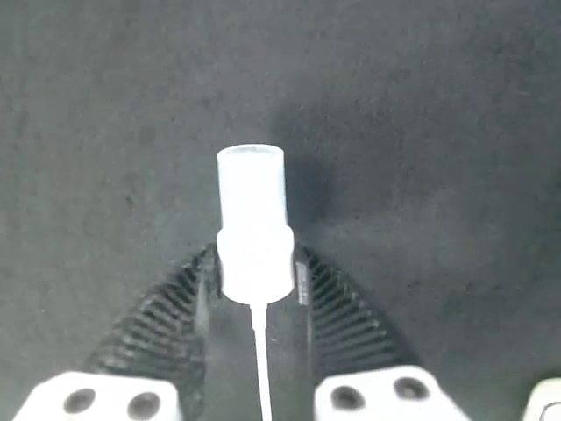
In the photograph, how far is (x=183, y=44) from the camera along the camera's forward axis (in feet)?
0.397

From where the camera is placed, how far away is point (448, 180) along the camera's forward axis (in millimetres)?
135

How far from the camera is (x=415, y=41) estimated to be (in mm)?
119

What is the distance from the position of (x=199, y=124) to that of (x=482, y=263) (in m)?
0.113

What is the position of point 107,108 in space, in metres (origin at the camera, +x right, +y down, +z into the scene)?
(-0.054, -0.032, 0.129)

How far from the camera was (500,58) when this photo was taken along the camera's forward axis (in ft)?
0.394

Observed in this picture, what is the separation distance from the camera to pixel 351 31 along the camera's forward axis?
11.8 cm

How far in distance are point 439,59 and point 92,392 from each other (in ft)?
0.408

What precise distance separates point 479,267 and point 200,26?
12.7cm

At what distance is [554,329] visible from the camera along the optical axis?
0.156 metres

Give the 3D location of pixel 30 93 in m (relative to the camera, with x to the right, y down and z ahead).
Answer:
(-0.079, -0.036, 0.128)

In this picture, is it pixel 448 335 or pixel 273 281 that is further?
pixel 448 335

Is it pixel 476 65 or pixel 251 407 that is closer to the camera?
pixel 476 65

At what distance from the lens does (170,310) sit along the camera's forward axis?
0.324ft

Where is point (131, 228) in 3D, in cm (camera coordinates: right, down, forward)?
(-5.3, 0.8, 14.5)

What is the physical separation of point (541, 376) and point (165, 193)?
170 mm

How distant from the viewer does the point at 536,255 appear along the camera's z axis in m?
0.144

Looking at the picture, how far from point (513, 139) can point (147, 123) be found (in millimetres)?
119

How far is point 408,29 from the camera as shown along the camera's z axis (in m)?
0.118

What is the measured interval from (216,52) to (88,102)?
0.146ft
